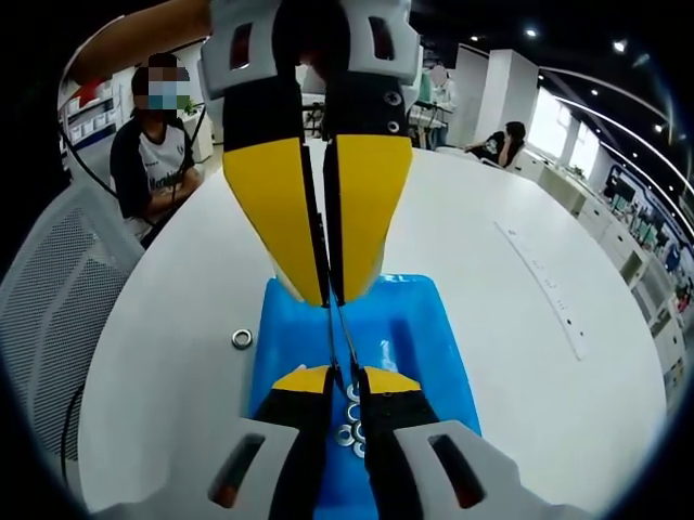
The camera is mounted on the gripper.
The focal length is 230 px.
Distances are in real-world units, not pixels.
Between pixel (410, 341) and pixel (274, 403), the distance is 5 inches.
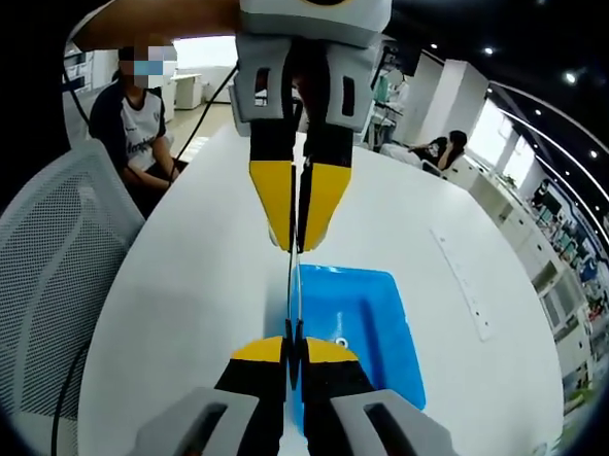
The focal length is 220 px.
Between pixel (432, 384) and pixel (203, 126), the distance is 138 inches.
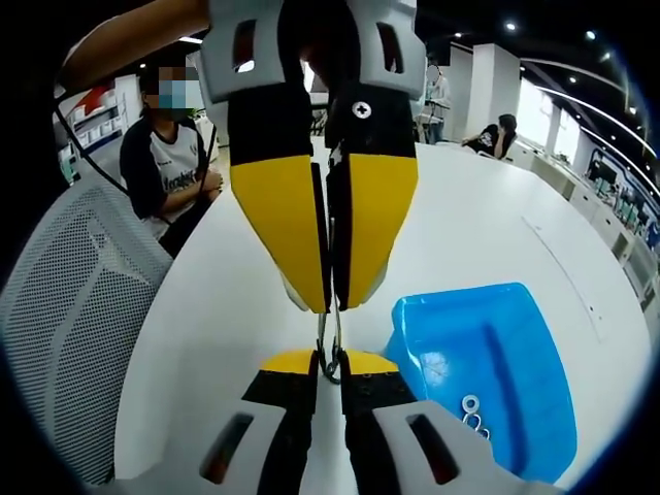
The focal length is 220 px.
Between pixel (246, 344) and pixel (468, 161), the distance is 29 inches.
